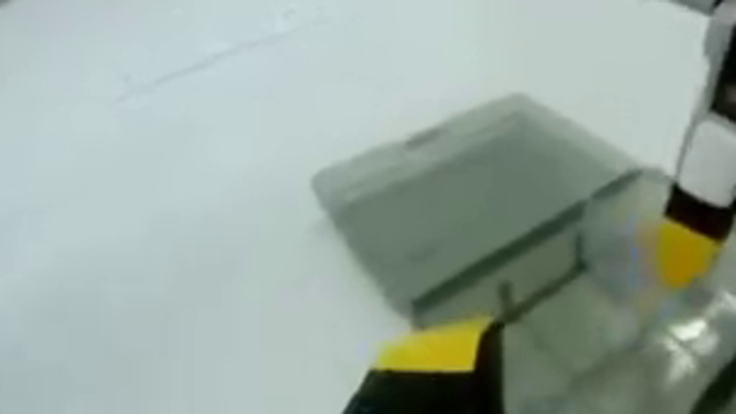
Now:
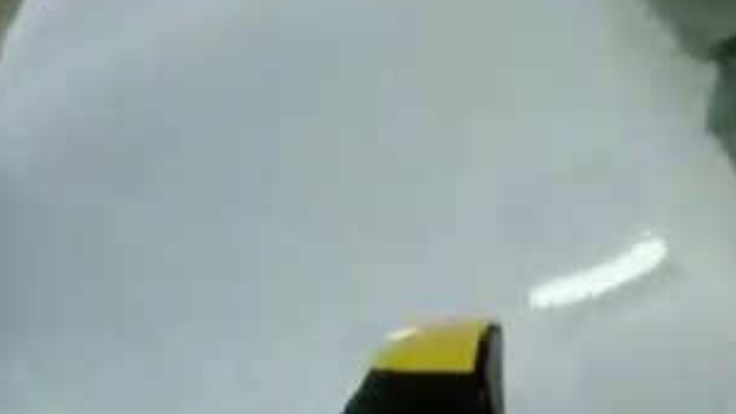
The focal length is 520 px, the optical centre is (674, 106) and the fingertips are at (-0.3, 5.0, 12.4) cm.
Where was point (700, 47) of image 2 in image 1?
[402, 302]
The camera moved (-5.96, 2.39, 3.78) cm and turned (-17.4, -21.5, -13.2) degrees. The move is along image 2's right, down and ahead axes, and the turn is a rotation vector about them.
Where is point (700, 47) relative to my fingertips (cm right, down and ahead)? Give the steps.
Same point in image 1: (402, 302)
Lens distortion: too large to triangulate
Estimated depth: about 20.4 cm
Right of the camera = (x - centre x) * depth / focal length = (700 - 674) * 20.4 / 520 = 1.0 cm
Down from the camera = (y - centre y) * depth / focal length = (47 - 106) * 20.4 / 520 = -2.3 cm
From the fingertips = (right, down, depth) - fingertips = (1.0, -2.3, 20.4) - (-0.3, 5.0, 12.4) = (1.3, -7.3, 8.0) cm
Would closing now pinch that exact spot? no
